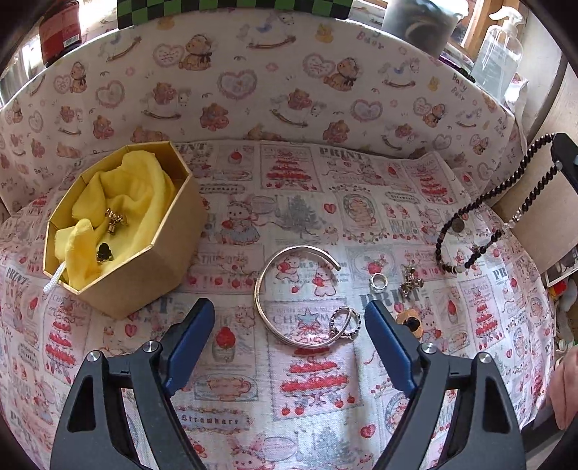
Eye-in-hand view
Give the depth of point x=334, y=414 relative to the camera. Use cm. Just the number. 9.8
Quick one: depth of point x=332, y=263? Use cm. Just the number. 15.2
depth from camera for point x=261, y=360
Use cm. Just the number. 11.2
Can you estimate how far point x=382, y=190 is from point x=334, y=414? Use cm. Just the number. 19.6
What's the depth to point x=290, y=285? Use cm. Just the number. 14.0
